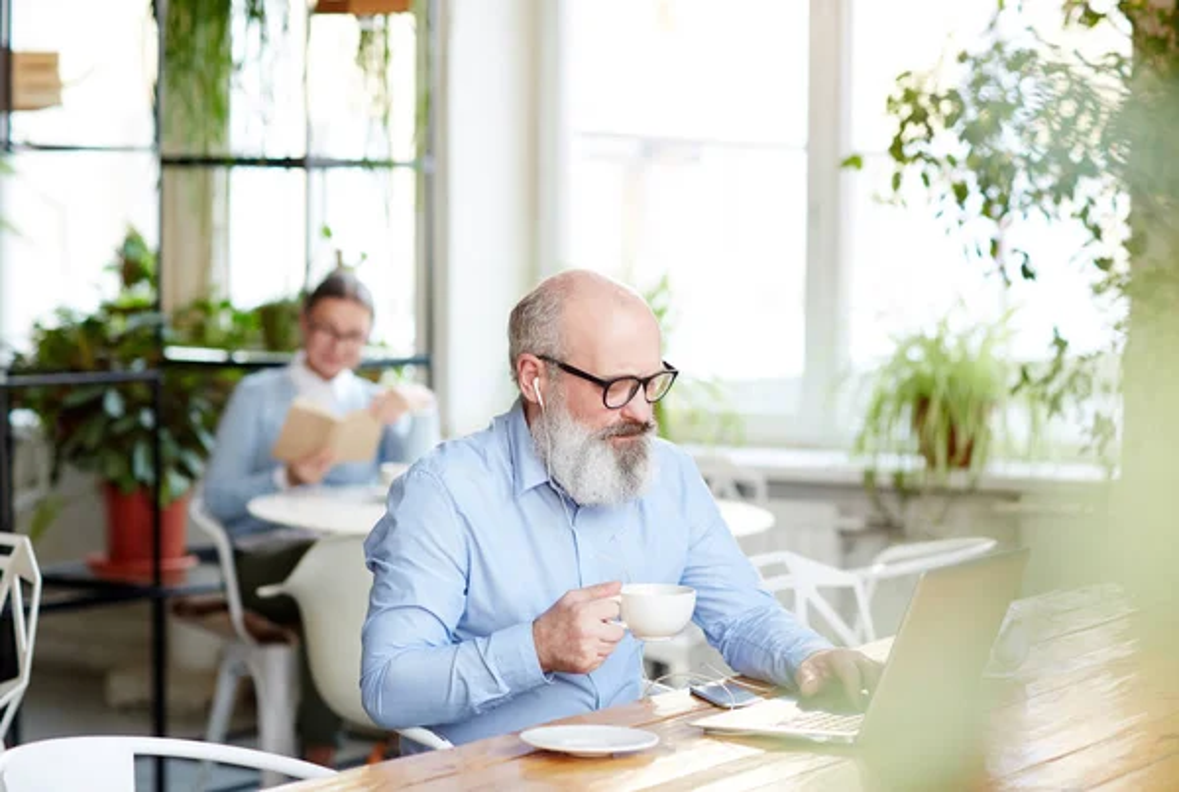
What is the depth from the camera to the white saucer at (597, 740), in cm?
201.0
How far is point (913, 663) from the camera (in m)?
2.072
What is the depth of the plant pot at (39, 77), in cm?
455.9
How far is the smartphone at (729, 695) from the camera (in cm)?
232.8
